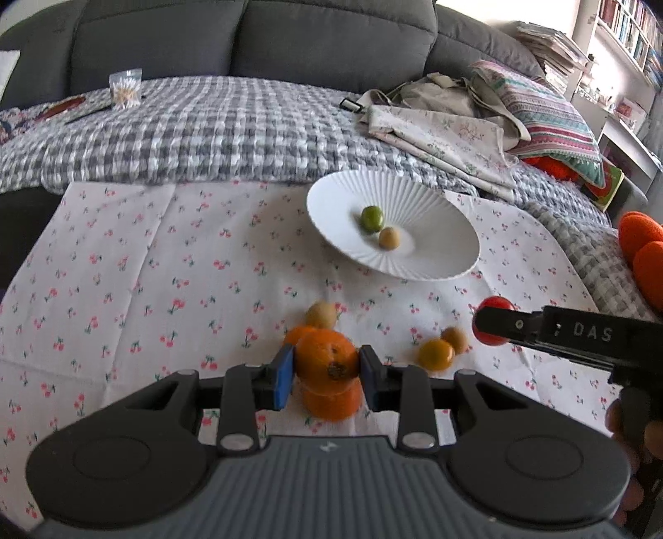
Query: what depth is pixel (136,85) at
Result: Roughly 44.2 cm from the viewpoint.
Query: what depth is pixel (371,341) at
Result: Roughly 27.6 cm from the viewpoint.
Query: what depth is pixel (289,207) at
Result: Roughly 39.0 cm from the viewpoint.
